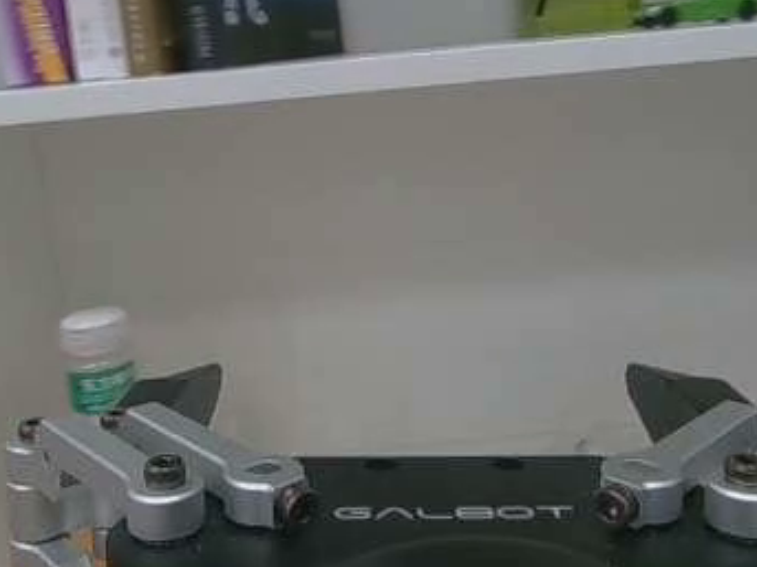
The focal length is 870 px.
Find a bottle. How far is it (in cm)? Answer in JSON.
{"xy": [96, 336], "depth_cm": 51.5}
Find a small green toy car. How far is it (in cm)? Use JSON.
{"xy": [722, 3], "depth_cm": 51.7}
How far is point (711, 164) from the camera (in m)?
0.713
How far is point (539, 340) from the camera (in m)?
0.738
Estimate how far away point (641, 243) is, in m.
0.724
